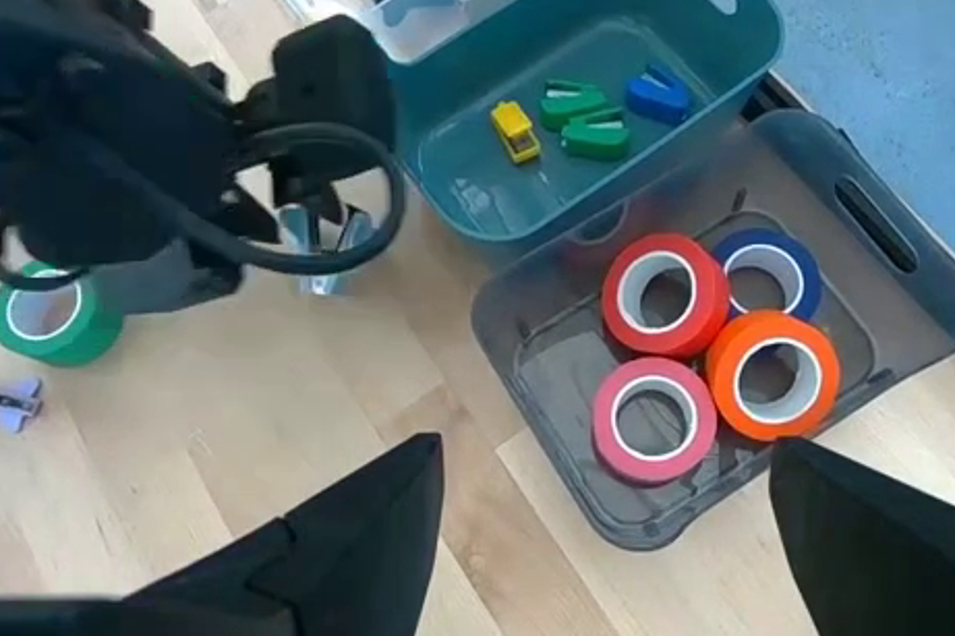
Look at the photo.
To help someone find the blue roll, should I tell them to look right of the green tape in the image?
Yes.
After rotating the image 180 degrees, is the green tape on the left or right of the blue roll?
Right.
